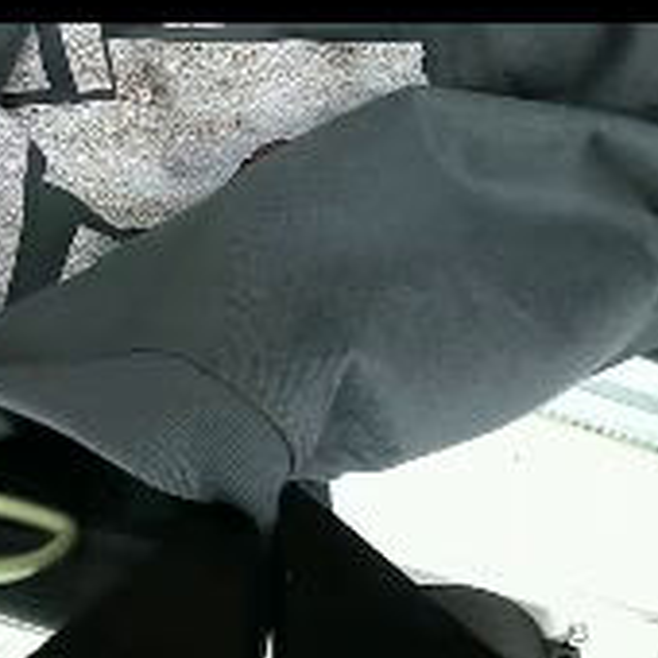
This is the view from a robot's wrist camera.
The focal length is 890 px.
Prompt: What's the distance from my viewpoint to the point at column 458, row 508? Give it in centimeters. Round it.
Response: roughly 41 centimeters

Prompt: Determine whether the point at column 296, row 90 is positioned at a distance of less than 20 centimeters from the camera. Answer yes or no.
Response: no

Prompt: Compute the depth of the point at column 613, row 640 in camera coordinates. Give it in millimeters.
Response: roughly 444 millimeters

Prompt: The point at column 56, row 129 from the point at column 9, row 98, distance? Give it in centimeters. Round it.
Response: roughly 2 centimeters

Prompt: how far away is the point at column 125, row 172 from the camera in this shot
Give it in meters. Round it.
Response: roughly 0.33 meters

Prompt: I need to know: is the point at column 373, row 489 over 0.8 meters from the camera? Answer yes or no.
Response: no

